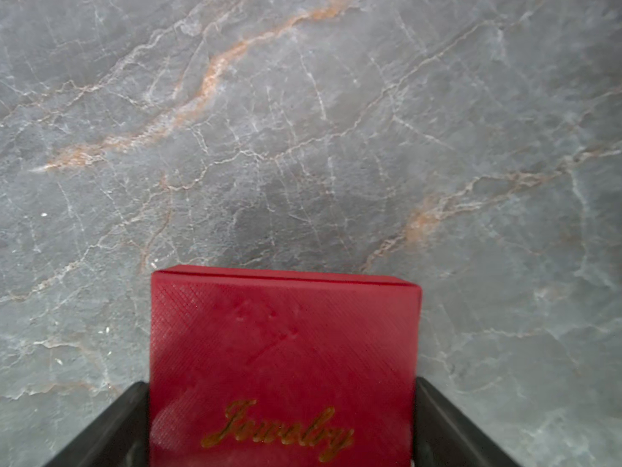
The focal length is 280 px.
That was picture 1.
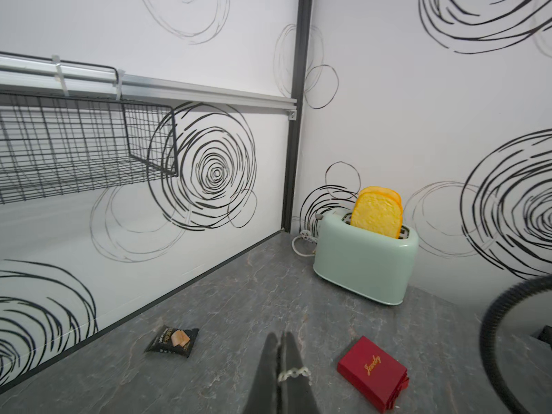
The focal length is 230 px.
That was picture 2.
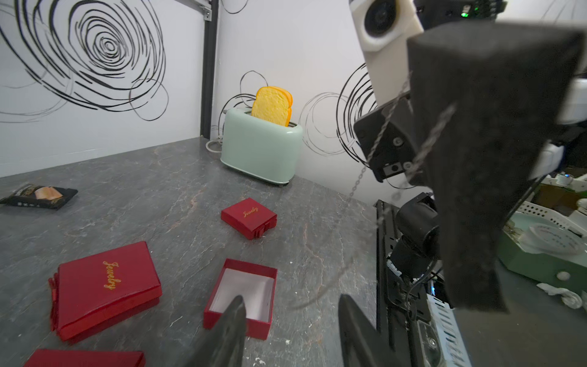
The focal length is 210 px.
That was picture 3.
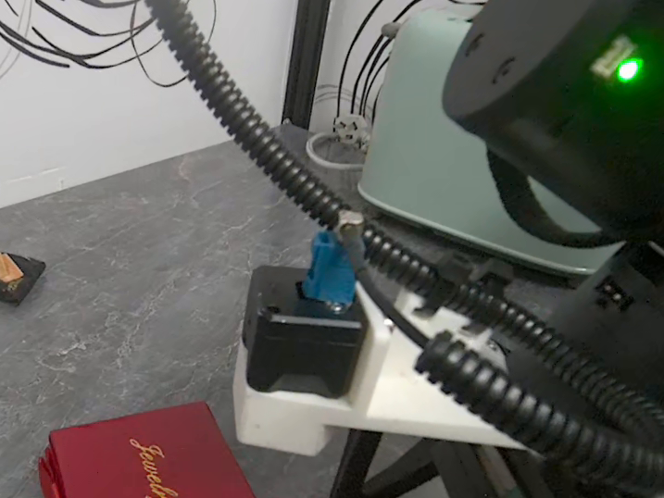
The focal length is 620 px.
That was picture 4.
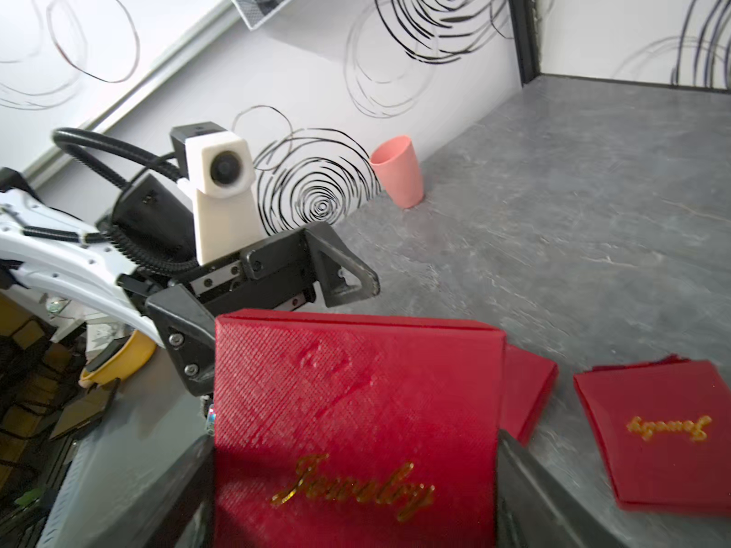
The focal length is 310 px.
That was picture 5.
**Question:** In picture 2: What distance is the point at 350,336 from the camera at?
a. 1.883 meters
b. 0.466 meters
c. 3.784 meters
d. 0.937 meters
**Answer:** b. 0.466 meters

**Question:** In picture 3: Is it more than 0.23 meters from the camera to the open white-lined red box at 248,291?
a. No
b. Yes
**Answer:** b. Yes

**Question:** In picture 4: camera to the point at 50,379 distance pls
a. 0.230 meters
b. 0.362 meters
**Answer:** b. 0.362 meters

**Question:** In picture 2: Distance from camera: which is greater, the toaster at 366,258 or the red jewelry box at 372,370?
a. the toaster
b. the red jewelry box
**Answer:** a. the toaster

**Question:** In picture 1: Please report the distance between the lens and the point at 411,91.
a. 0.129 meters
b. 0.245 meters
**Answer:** a. 0.129 meters

